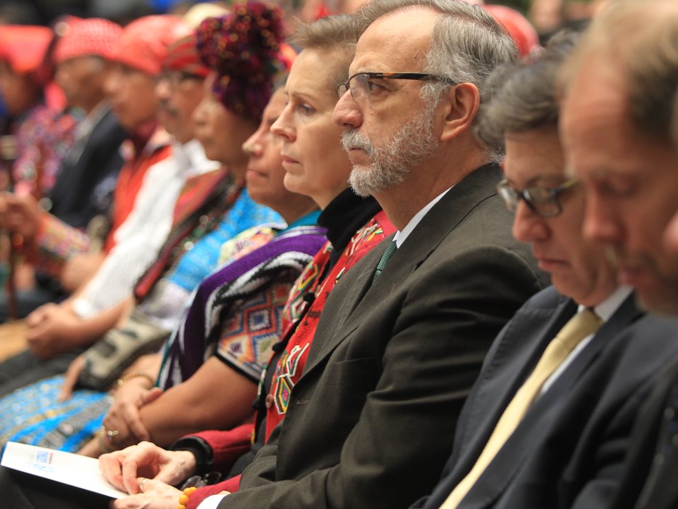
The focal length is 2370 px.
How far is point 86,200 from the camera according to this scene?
1167cm

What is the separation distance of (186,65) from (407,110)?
388cm

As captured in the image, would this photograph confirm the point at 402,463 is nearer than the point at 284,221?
Yes

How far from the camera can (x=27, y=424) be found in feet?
25.2

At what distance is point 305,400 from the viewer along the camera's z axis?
4952mm

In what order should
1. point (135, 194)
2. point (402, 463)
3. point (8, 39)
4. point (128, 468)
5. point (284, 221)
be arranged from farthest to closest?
point (8, 39)
point (135, 194)
point (284, 221)
point (128, 468)
point (402, 463)

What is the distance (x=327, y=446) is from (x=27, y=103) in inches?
367

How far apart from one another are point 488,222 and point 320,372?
551 millimetres

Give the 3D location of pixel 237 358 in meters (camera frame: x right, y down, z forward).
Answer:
(-0.27, 0.28, 6.36)

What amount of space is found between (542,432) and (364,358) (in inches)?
40.0

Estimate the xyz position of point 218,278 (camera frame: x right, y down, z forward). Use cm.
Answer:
(-33, 6, 651)

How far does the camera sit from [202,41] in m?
8.04

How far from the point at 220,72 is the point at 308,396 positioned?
2939 mm

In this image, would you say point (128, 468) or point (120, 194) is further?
point (120, 194)

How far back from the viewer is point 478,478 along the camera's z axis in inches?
148

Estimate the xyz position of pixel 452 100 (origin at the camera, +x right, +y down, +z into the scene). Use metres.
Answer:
(0.24, -0.32, 5.01)

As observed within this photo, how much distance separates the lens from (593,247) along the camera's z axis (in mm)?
3685

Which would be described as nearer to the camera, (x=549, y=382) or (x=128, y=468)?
(x=549, y=382)

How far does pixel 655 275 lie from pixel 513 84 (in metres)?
0.78

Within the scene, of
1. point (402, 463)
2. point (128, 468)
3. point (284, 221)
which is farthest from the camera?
point (284, 221)

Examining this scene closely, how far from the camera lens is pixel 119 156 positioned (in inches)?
456

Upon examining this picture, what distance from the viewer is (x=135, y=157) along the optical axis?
10819mm

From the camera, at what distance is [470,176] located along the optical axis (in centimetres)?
500
